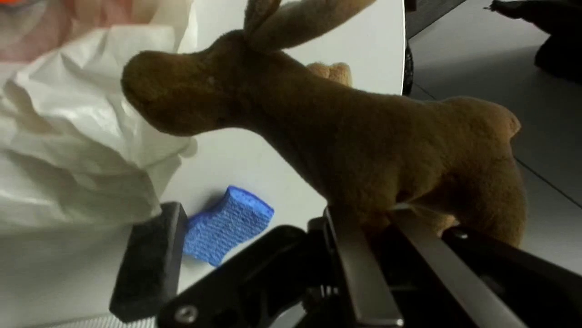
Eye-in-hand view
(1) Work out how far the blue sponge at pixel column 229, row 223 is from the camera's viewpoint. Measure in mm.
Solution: 388 mm.
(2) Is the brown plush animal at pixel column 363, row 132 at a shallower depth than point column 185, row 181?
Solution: Yes.
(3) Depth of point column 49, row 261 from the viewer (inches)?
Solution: 16.0 in.
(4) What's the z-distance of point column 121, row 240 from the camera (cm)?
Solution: 40.5 cm.
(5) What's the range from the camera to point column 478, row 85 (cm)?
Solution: 106.1 cm.
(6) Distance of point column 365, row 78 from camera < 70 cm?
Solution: Yes.
